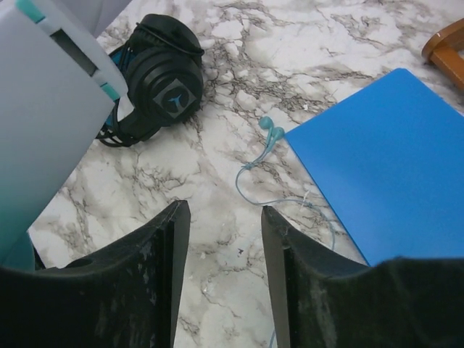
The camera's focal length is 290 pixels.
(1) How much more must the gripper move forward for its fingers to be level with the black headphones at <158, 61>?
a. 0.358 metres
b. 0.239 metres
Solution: b.
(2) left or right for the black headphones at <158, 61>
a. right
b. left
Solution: b.
